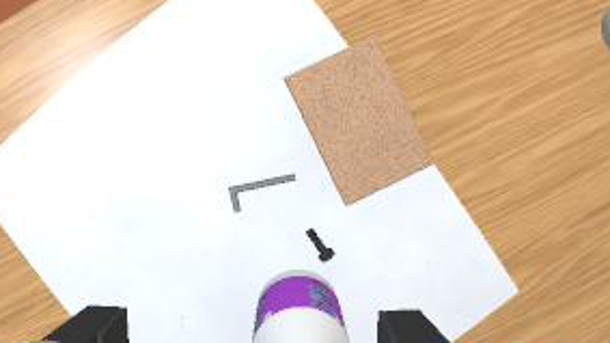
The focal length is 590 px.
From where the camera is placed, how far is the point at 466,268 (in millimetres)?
401

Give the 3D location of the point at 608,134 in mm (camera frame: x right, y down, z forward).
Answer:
(222, -29, 397)

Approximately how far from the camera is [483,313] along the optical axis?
405mm

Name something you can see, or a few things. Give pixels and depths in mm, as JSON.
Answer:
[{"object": "bolt", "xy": [320, 247], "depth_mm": 389}, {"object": "box", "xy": [358, 119], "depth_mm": 366}, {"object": "hex key", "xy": [253, 186], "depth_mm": 387}]

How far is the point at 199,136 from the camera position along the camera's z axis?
1.268 ft

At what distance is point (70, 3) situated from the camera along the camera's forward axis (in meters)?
0.38

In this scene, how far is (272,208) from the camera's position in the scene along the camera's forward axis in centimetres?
39.3

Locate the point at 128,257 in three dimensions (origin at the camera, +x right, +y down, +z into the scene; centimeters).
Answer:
(-12.2, 5.9, 39.3)

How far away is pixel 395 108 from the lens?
36.6cm

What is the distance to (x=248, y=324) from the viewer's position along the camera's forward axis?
1.314 ft

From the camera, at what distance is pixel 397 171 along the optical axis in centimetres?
37.0
